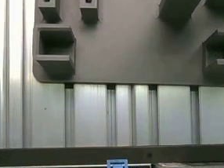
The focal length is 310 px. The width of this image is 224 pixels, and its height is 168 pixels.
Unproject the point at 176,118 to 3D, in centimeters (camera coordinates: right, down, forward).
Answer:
(6.1, 3.2, 28.9)

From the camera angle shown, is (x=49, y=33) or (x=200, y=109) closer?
(x=49, y=33)

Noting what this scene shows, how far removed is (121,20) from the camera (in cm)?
30.4

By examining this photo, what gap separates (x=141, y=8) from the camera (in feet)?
1.005

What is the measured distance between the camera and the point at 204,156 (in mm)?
267

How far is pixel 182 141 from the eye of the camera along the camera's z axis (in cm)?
28.5

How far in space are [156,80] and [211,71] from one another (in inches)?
1.99

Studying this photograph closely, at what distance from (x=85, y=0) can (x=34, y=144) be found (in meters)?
0.137

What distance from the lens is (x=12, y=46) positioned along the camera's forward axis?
0.302m

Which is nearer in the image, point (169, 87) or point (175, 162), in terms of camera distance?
point (175, 162)

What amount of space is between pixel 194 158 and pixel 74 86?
0.129 meters

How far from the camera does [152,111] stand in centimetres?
29.1

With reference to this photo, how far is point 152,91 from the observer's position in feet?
0.968

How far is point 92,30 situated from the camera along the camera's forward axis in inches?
11.88

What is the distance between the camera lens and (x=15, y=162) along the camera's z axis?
0.267m

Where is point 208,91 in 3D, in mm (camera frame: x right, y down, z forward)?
(92, 7, 295)

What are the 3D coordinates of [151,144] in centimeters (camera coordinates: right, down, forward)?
(3.7, 5.6, 28.4)

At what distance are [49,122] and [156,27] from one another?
13.5 centimetres

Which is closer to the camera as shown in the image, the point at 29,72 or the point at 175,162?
the point at 175,162

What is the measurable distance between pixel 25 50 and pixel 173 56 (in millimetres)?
141

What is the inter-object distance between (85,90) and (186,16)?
11.8 centimetres
